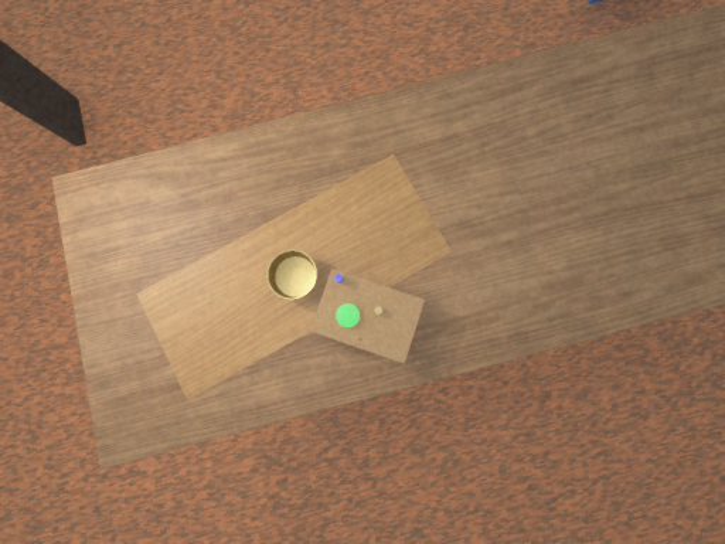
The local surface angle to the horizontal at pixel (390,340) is 0°.
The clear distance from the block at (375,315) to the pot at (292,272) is 2.6 cm.
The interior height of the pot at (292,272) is 4.2 cm.
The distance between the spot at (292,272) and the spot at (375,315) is 21.5 cm.
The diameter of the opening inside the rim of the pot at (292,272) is 10.0 cm.
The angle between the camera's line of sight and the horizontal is 83°.
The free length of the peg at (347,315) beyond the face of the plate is 0.8 cm.
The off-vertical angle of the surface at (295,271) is 90°.
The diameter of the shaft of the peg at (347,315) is 4.8 cm.
